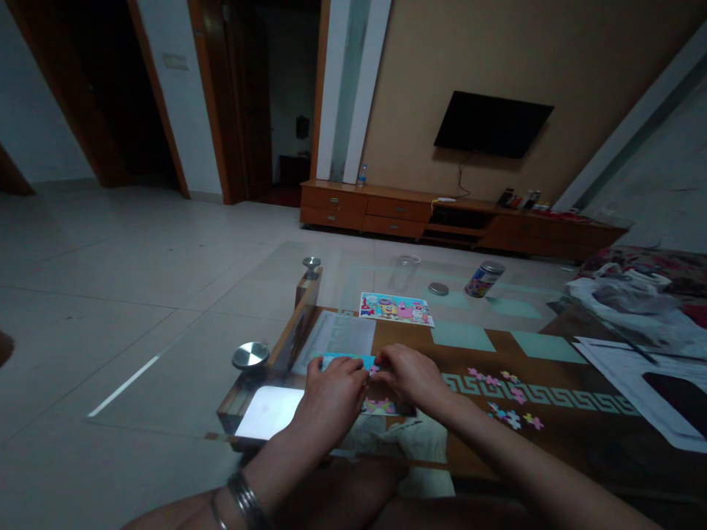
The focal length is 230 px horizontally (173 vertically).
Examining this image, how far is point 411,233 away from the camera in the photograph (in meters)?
1.749

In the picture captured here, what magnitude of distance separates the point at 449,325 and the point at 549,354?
19.2cm

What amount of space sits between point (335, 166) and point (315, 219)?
1.892ft

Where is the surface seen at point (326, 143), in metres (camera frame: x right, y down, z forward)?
(-0.197, -1.185, 1.671)

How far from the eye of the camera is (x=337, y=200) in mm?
1634

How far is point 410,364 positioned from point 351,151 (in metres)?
1.911

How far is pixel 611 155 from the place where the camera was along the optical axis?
1518 millimetres

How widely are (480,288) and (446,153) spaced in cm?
171.0

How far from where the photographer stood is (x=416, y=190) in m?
1.888

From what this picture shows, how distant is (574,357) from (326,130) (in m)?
2.009

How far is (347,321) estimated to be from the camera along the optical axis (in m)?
0.850

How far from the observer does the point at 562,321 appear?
0.719 meters

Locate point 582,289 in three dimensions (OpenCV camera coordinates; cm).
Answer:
(67.1, 9.6, 65.9)

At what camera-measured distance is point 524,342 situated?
46.4 cm

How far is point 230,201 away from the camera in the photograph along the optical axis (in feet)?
7.119

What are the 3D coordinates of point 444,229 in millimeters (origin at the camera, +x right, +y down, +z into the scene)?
(690, -361, 1718)

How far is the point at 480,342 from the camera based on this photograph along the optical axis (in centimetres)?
44.7

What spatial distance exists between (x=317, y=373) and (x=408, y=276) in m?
0.338
